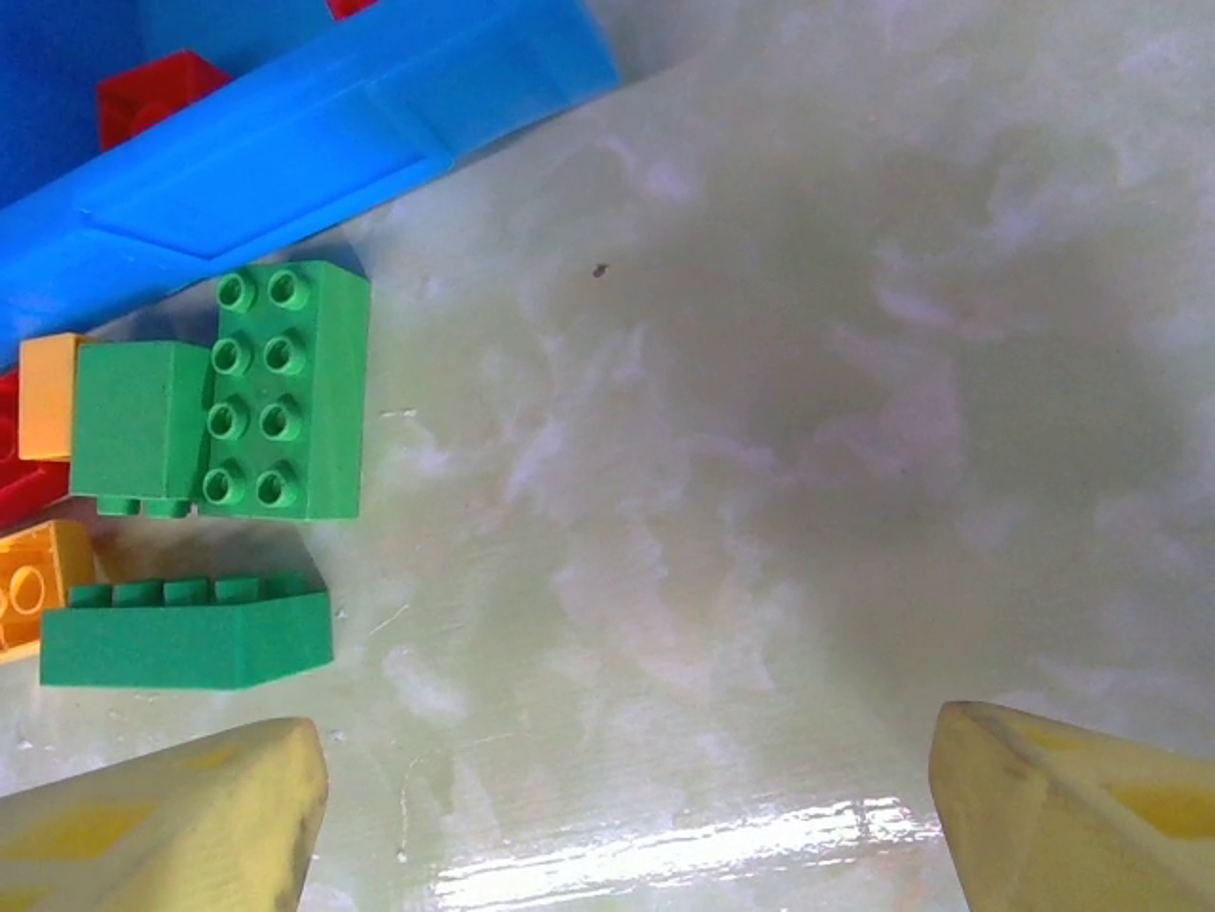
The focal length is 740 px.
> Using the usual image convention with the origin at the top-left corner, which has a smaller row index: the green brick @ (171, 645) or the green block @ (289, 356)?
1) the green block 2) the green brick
1) the green block
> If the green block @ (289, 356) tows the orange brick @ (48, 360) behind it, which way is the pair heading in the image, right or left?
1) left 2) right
2) right
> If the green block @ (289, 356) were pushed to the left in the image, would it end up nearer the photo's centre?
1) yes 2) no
2) no
